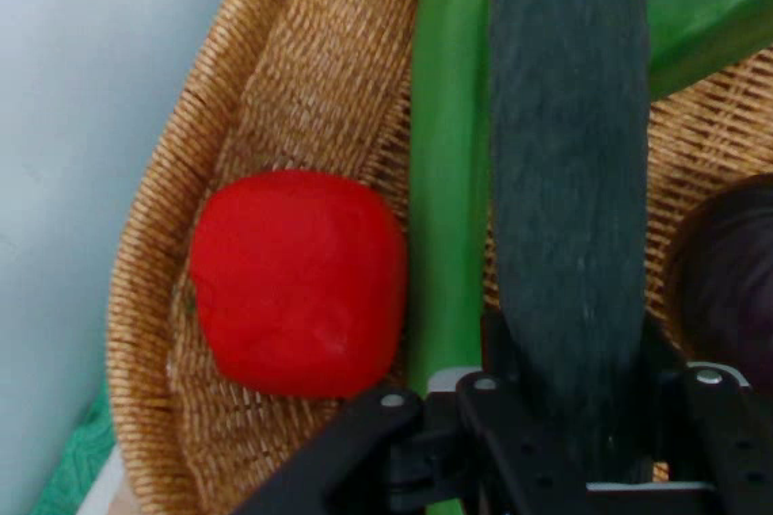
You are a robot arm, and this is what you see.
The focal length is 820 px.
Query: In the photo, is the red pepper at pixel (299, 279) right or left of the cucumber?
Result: left
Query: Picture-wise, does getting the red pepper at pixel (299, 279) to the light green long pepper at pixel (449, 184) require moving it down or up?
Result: up
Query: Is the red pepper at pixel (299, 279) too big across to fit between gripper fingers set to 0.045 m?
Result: yes
